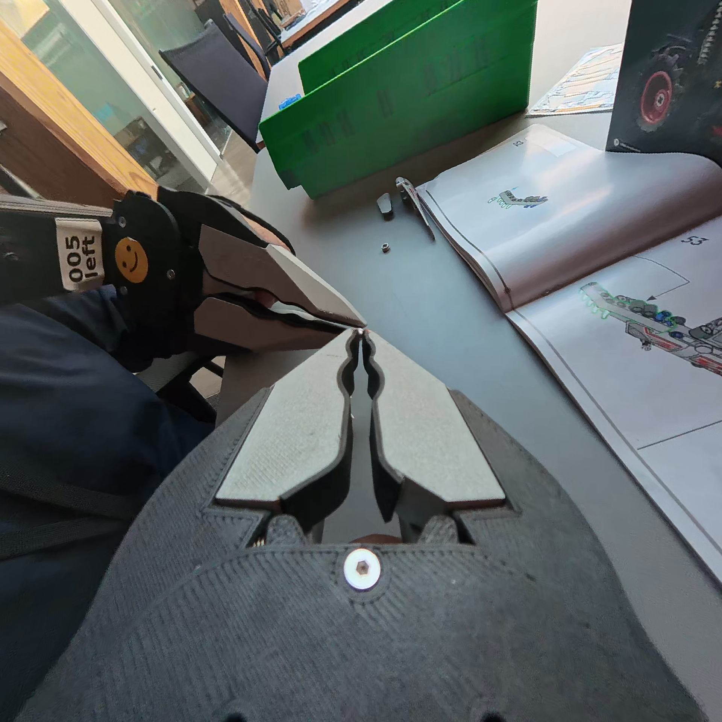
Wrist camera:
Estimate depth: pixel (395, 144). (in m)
about 0.35 m
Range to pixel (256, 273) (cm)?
about 16 cm
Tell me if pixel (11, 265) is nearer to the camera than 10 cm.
no
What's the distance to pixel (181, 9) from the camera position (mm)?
about 4335 mm
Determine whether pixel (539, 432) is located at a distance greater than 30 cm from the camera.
no
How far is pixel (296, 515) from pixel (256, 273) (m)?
about 0.13 m
